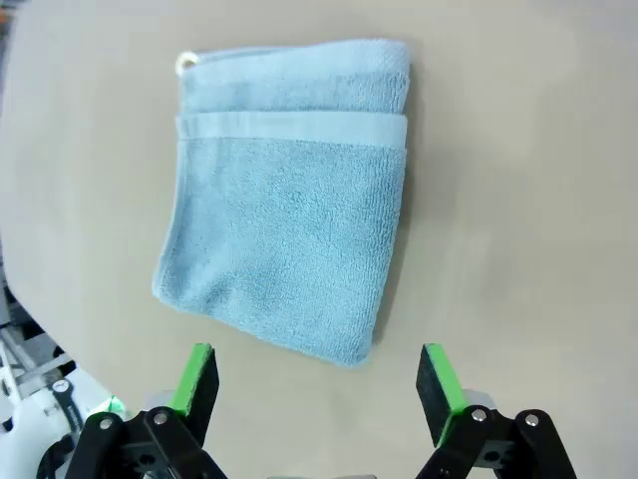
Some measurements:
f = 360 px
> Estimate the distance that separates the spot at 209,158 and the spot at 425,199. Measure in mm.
159
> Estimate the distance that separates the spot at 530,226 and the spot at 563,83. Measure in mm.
89
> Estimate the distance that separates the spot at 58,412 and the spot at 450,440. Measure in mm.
776
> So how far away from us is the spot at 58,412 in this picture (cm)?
53.3
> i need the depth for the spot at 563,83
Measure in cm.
16.2
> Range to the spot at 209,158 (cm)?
25.9
